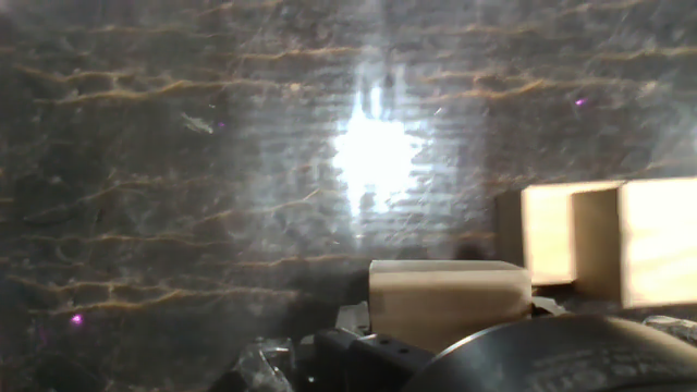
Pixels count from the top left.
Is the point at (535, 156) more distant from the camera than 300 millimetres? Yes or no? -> Yes.
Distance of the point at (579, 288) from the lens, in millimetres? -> Looks like 291 millimetres.
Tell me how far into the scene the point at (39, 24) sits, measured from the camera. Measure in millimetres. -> Approximately 351 millimetres.
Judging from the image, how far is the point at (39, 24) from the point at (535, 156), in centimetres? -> It's about 36.7 centimetres.
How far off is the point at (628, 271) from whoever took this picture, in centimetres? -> Maybe 24.2 centimetres.
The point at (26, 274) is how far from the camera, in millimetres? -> Depth: 347 millimetres.
